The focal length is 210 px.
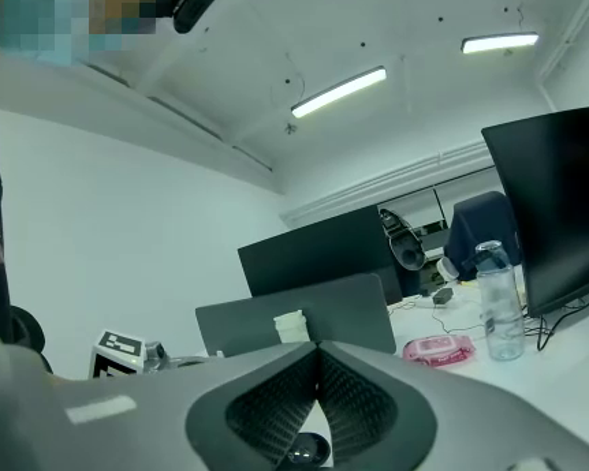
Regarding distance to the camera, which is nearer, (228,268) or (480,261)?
(480,261)

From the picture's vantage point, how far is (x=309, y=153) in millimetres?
3635

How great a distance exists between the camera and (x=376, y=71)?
172.0 centimetres

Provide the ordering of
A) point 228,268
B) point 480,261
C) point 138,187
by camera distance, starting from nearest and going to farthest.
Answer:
point 480,261 < point 138,187 < point 228,268

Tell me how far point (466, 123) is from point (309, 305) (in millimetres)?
3464

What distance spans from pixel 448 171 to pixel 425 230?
991 mm

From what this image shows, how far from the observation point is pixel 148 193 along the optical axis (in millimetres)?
1768

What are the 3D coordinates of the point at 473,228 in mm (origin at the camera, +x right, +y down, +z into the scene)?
(951, -42, 868)

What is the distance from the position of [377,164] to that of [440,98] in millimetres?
1495

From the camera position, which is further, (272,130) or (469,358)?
(272,130)

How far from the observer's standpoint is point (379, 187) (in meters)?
2.967

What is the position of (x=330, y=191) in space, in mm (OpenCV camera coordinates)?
(590, -741, 3402)

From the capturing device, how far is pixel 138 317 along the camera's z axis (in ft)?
4.353

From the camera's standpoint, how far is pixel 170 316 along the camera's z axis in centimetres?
153.9

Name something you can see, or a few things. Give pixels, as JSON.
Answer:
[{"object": "case", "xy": [305, 449]}]

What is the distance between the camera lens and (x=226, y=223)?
2.510m

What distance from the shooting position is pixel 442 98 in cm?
237.2

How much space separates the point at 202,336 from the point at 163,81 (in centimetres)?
286.4
